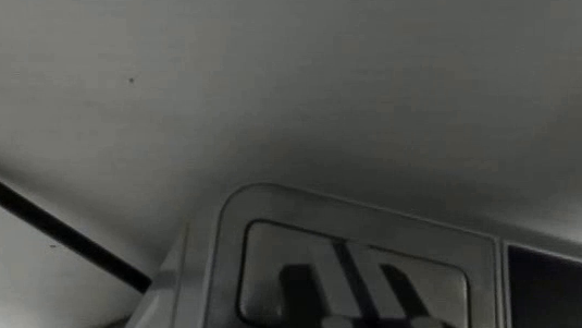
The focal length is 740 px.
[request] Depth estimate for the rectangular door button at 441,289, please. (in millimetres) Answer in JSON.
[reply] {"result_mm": 193}
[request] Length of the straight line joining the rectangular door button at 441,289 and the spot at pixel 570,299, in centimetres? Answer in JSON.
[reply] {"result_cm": 4.2}
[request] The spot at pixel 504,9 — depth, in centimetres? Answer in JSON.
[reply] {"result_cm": 15.3}
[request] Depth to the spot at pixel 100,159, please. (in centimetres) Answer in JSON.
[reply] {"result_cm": 21.5}
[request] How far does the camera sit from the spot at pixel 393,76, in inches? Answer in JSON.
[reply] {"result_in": 6.8}
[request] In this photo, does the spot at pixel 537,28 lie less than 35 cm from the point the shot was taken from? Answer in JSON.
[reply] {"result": true}
